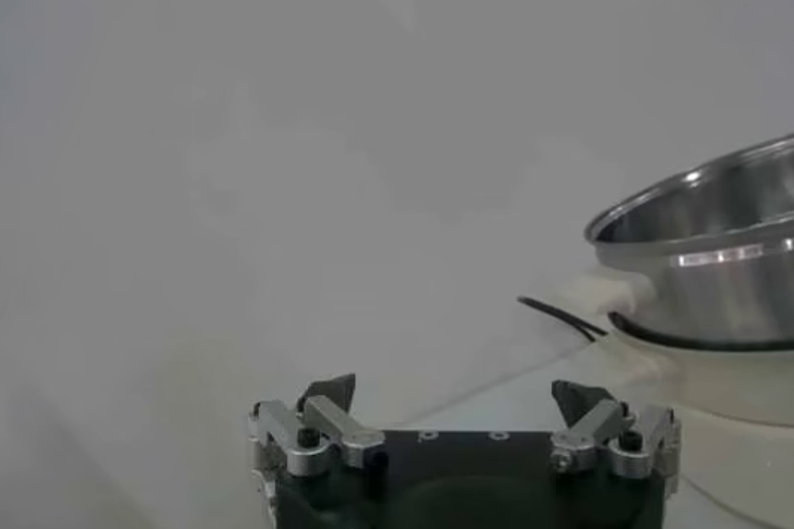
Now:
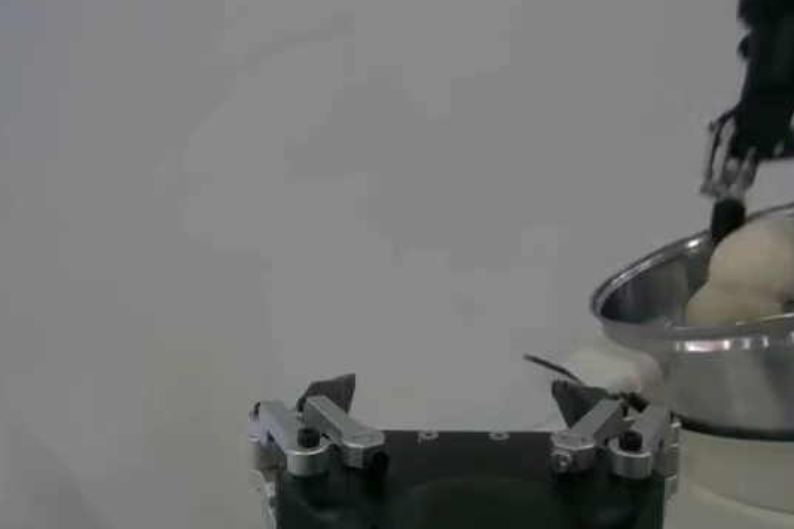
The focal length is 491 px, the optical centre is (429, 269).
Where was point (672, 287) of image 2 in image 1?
[672, 219]
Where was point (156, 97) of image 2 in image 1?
[144, 36]
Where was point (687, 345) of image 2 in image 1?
[681, 259]
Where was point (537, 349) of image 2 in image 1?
[534, 290]
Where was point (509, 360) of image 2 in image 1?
[506, 305]
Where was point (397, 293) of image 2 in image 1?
[394, 238]
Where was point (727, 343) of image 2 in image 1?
[722, 255]
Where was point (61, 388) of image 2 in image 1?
[62, 335]
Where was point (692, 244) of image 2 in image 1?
[690, 178]
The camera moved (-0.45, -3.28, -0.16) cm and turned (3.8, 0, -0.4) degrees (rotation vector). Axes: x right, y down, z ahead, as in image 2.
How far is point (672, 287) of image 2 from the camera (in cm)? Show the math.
Match in image 1: (672, 219)
Lens distortion: small
Without the rotation = (672, 219) rotated by (-3.8, 0, 0.4) degrees = (671, 253)
Shift in y = 253 − 287 = -34 px
Pixels from centre = 253 − 269 = -16 px
Depth = (focal length × move down − pixels from centre × move ahead) ÷ shift = (491 × (-3.28) − (-16) × (-0.16)) ÷ (-34) = (-1610.48 − 2.56) ÷ (-34) = -1613.04 ÷ (-34) = 47.4 cm
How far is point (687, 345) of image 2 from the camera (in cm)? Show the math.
Match in image 1: (681, 259)
Lens distortion: small
Without the rotation = (681, 259) rotated by (-3.8, 0, 0.4) degrees = (681, 293)
Shift in y = 293 − 345 = -52 px
Pixels from centre = 293 − 269 = 24 px
Depth = (focal length × move down − pixels from centre × move ahead) ÷ shift = (491 × (-3.28) − 24 × (-0.16)) ÷ (-52) = (-1610.48 − (-3.84)) ÷ (-52) = -1606.64 ÷ (-52) = 30.9 cm
